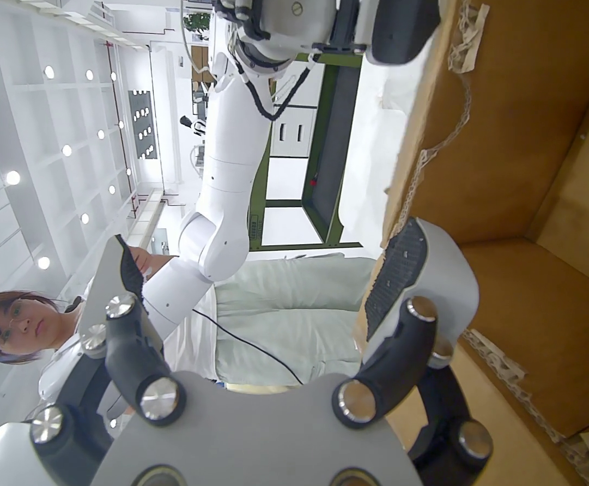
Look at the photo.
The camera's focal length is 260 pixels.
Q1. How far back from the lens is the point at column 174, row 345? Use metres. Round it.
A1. 0.66 m.

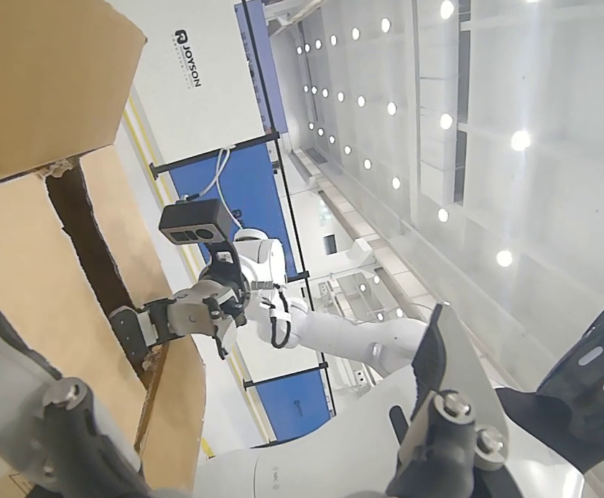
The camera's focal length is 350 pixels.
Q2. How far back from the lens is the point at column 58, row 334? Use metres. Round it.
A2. 0.20 m.

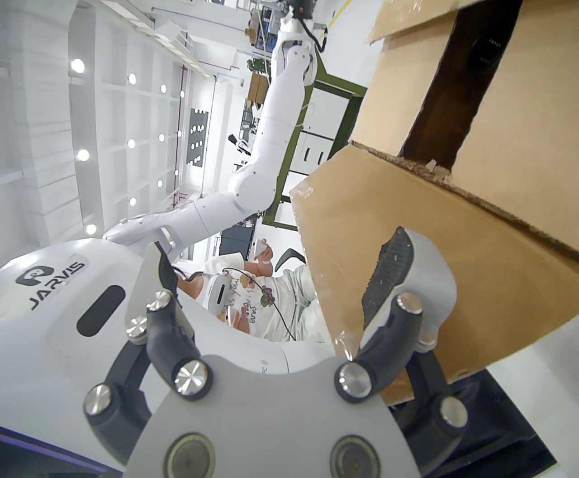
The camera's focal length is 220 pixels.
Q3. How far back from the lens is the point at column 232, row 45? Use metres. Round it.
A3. 4.93 m.

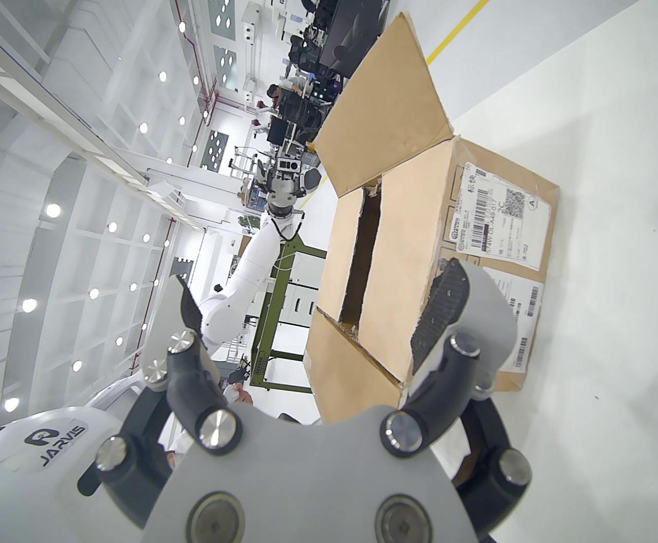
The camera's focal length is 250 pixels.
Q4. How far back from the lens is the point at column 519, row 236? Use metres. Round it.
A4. 0.24 m.

